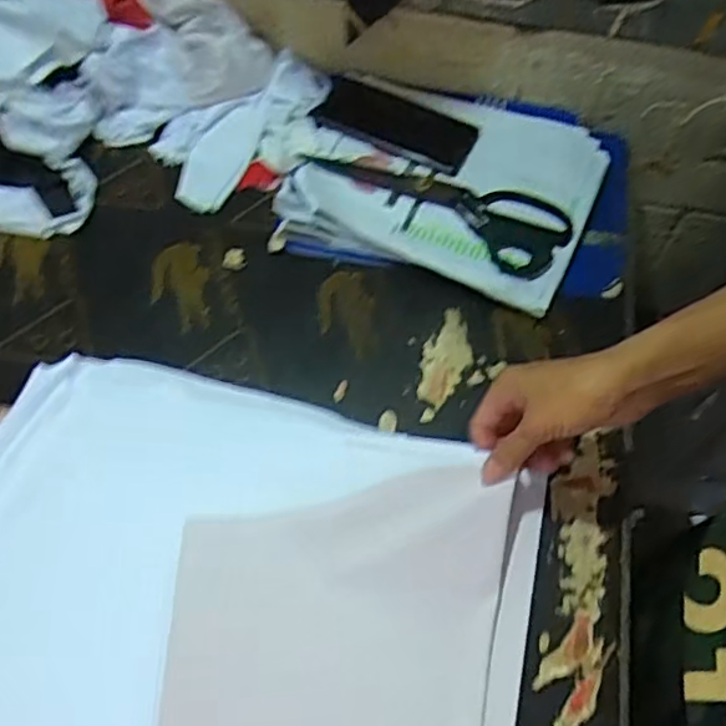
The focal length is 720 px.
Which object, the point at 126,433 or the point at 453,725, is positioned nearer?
the point at 453,725

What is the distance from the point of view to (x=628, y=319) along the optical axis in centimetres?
69.8

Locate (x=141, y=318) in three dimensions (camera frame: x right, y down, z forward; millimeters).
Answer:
(-209, -42, 682)

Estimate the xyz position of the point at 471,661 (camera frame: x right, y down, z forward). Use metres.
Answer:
(0.081, 0.224, 0.541)

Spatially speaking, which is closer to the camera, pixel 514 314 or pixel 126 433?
pixel 126 433

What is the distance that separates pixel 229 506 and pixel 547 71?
56.0cm

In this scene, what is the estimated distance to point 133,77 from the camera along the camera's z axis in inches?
30.00

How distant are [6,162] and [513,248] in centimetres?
51.6

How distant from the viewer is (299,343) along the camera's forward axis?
2.217 ft

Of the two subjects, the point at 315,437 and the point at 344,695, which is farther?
the point at 315,437

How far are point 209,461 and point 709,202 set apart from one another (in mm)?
667

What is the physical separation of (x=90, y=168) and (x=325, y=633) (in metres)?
0.523

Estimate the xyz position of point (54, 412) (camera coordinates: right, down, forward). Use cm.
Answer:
(-26.3, 4.2, 61.5)

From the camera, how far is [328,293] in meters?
0.697

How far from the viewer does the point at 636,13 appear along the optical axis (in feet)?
2.258

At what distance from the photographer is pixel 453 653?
0.545m

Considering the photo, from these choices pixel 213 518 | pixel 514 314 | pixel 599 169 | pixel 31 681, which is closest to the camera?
pixel 31 681

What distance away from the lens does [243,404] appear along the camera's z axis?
63.5cm

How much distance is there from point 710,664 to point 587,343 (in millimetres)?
349

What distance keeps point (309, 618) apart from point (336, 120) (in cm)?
49.9

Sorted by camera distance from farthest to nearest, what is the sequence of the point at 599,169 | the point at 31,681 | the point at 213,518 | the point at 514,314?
the point at 599,169, the point at 514,314, the point at 213,518, the point at 31,681

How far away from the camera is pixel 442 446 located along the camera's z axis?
0.584 m

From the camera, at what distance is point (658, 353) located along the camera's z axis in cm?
48.4
